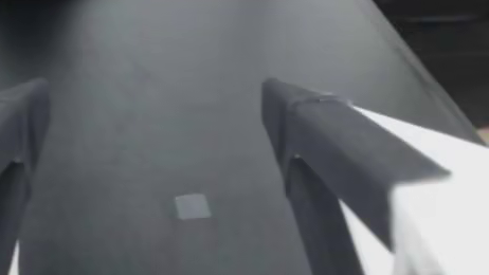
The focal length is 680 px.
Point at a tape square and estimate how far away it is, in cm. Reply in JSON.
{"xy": [193, 206], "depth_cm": 40.1}
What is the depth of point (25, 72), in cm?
49.6
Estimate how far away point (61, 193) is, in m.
0.403
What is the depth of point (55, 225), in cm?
38.3
